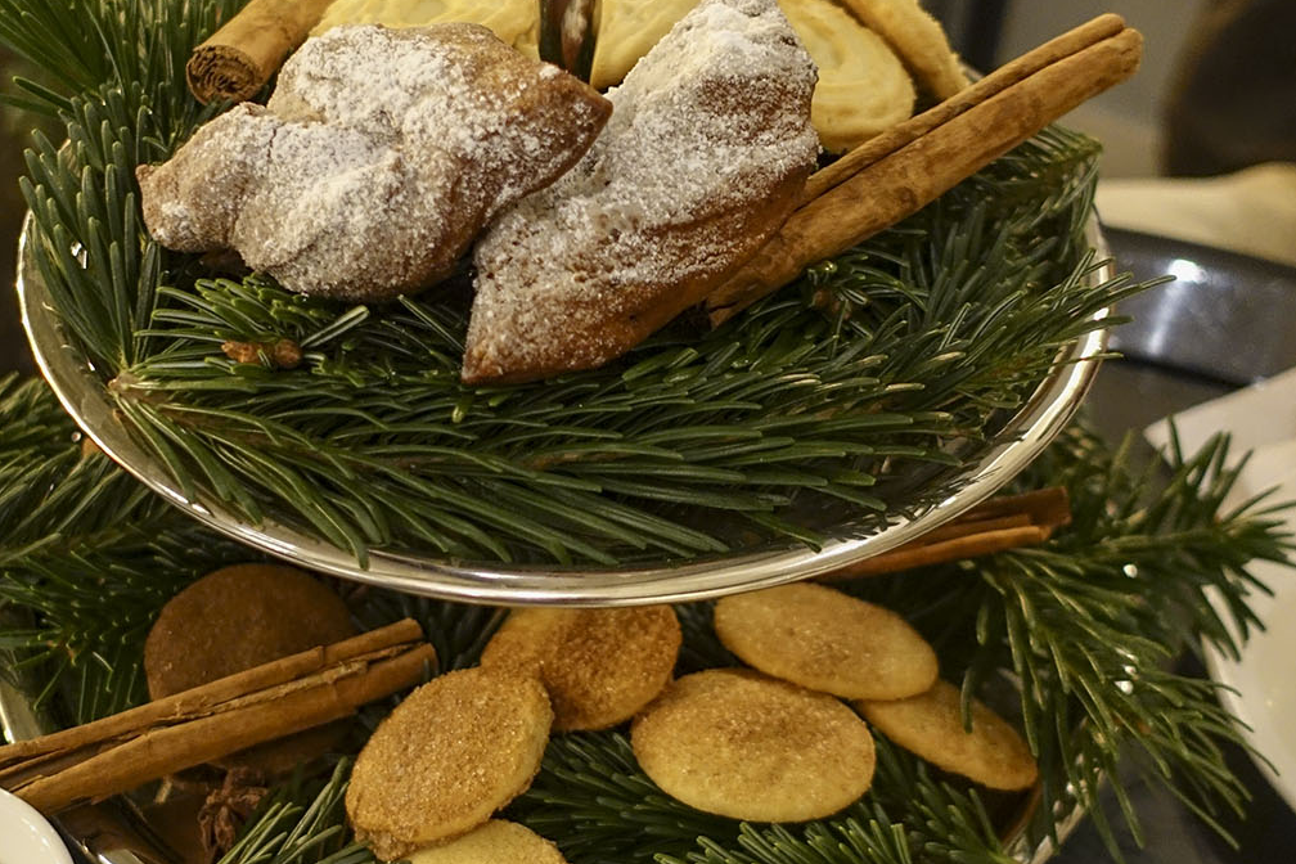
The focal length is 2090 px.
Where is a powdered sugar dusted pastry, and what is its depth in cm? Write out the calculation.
Pixel: (370, 160)
Endpoints: (149, 226), (592, 93)
Apparent span = sqrt((592 - 149)^2 + (226 - 93)^2) = 463 px
True span ≈ 8.2 cm
Distance = focal length * true span / apparent span = 2090 * 8.2 / 463 = 37.0 cm
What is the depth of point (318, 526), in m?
0.367
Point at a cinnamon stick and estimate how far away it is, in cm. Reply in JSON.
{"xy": [183, 702], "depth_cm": 42.0}
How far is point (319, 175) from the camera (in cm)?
36.9
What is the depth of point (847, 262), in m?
0.407
